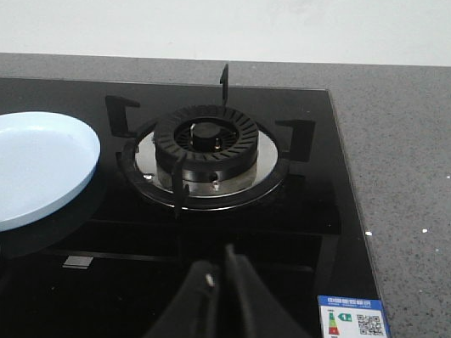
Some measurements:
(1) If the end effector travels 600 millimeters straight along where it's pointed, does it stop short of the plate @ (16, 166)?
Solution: No
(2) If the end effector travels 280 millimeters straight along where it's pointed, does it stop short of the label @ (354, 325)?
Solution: No
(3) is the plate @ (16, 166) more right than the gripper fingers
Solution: No
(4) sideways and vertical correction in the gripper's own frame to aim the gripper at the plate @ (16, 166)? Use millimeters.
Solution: Left 208 millimeters; down 73 millimeters
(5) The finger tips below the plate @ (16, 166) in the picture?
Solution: Yes
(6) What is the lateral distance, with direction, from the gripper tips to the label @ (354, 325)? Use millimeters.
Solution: Right 95 millimeters
